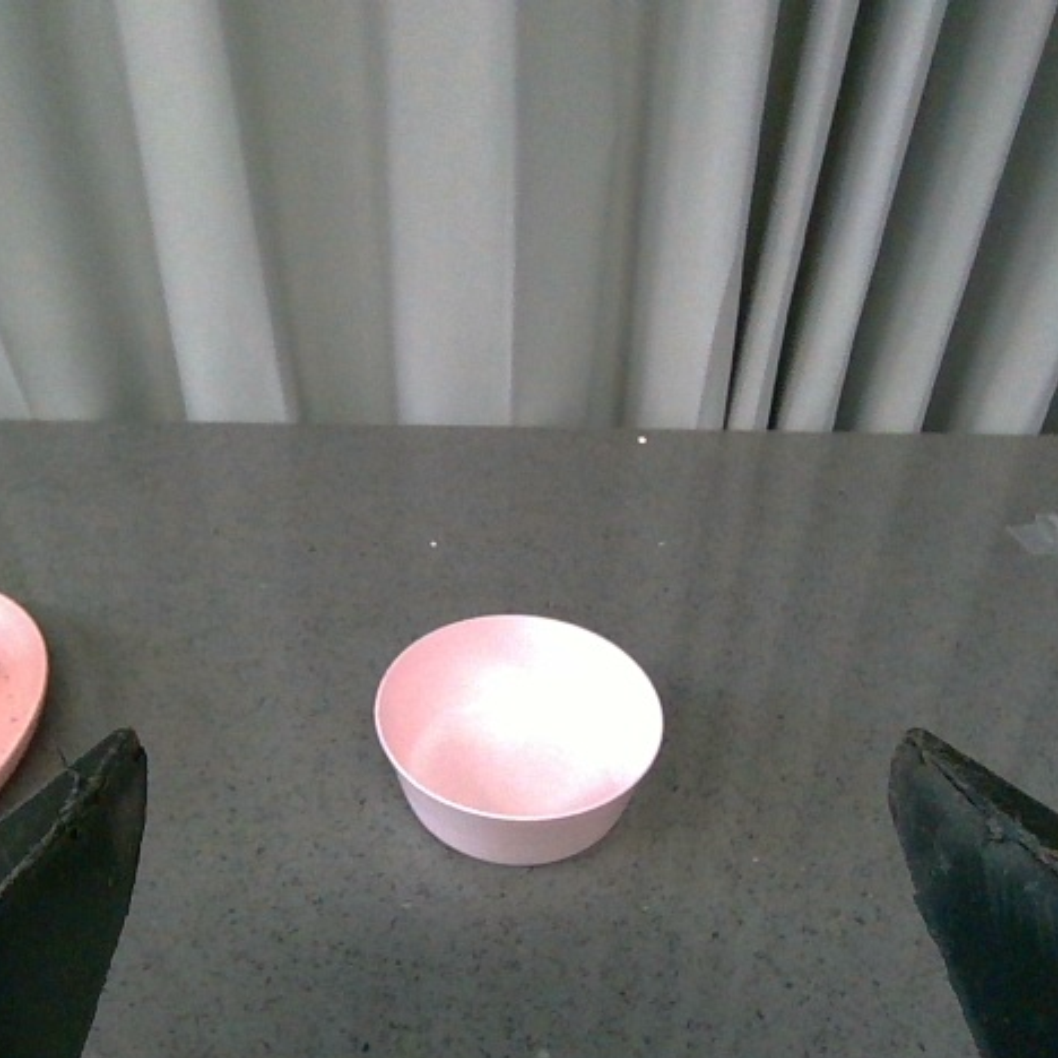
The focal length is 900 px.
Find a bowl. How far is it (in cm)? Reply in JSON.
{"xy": [521, 724], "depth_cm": 43.7}
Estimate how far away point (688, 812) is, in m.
0.398
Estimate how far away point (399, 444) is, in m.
0.710
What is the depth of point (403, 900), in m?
0.359
